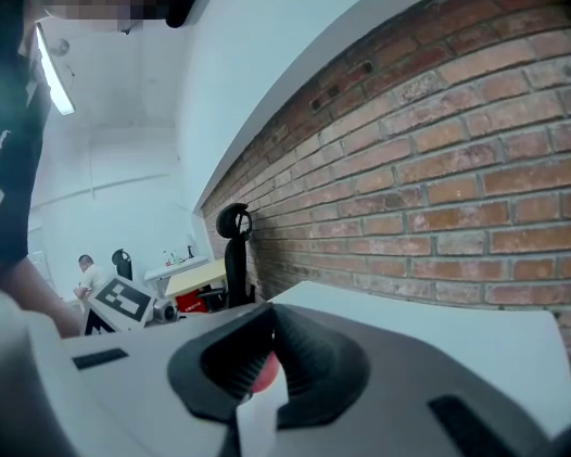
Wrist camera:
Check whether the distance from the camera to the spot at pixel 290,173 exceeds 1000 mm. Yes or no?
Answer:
No
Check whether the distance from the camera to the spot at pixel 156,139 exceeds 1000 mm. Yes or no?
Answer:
Yes
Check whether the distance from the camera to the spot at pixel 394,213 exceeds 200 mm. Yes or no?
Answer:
Yes
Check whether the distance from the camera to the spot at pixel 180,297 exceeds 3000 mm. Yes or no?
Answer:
No
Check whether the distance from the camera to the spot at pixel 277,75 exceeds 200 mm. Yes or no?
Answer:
Yes
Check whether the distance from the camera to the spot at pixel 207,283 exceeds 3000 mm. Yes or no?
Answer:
No
